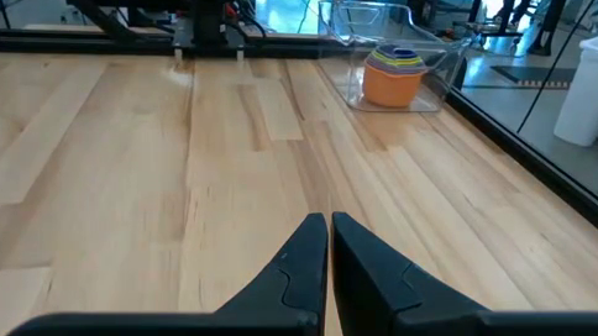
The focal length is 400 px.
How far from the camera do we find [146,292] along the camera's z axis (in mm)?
281

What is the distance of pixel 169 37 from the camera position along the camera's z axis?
2.379 ft

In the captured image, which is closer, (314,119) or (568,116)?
(314,119)

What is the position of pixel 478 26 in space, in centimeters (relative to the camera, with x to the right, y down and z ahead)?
(210.0, -165.4, 465.1)

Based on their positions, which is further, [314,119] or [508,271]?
[314,119]

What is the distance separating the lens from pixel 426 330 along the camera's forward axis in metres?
0.05

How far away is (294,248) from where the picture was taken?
82mm

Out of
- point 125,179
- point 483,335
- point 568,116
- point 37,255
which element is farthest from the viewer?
point 568,116

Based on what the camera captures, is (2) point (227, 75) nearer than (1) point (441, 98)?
No

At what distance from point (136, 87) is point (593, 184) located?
243.4cm

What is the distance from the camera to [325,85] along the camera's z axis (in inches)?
25.51

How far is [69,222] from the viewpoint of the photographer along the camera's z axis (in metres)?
0.33

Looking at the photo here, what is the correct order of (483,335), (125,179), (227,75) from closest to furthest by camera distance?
(483,335), (125,179), (227,75)

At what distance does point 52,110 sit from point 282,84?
321mm

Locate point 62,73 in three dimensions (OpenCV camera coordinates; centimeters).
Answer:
(-35.5, -14.2, 59.1)

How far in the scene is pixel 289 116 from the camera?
1.768 ft

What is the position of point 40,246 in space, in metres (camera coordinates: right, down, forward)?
(-0.200, 0.061, 0.306)

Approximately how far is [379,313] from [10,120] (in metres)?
0.54

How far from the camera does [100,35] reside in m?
0.70

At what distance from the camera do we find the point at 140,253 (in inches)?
12.22

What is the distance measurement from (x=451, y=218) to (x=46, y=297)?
34.1 centimetres

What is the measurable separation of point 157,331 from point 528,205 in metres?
0.46

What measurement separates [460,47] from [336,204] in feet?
1.04
